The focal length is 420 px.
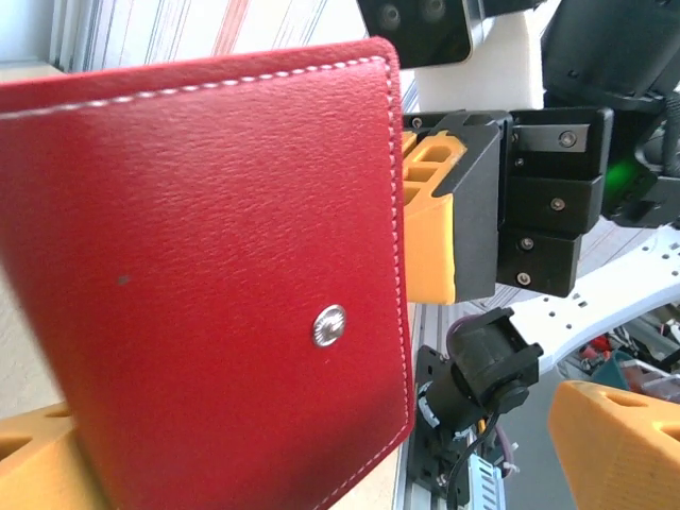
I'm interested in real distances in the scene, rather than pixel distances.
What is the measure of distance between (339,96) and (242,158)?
0.02 meters

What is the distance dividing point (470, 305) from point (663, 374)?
0.31 metres

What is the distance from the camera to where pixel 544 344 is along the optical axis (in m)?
0.40

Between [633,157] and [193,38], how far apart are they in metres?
0.66

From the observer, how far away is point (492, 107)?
16.2 centimetres

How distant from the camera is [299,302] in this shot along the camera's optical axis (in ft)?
0.24

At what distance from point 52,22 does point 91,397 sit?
88.2cm

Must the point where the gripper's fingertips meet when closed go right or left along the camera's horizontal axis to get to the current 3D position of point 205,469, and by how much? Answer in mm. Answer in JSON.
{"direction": "left", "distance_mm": 24}

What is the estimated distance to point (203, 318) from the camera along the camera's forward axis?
0.210ft

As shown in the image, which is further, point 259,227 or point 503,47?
point 503,47

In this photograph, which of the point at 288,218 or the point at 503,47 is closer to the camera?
the point at 288,218

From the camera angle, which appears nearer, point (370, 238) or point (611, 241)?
point (370, 238)

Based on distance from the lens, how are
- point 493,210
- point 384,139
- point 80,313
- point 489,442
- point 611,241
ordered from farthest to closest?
point 611,241 → point 489,442 → point 493,210 → point 384,139 → point 80,313

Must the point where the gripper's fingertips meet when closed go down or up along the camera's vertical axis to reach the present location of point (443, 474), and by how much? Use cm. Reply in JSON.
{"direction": "down", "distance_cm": 19.5}

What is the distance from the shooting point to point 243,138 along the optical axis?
60mm

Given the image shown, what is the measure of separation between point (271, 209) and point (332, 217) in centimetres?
1.2

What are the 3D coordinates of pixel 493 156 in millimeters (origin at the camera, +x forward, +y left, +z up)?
(131, -50, 30)

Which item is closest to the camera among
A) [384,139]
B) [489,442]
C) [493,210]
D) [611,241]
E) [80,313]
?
[80,313]

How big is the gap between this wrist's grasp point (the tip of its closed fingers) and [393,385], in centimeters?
1.4

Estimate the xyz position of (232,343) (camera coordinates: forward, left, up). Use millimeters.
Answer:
(68, 17, -15)

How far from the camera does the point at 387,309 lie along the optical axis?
0.09 metres

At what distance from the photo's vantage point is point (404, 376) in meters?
0.10

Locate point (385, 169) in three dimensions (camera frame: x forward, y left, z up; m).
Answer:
(0.079, -0.009, 0.016)

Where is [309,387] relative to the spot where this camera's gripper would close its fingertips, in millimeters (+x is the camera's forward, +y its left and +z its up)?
(-12, 6, 8)

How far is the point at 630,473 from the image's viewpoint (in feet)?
0.23

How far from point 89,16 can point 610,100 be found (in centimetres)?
79.8

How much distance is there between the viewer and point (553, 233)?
0.15 meters
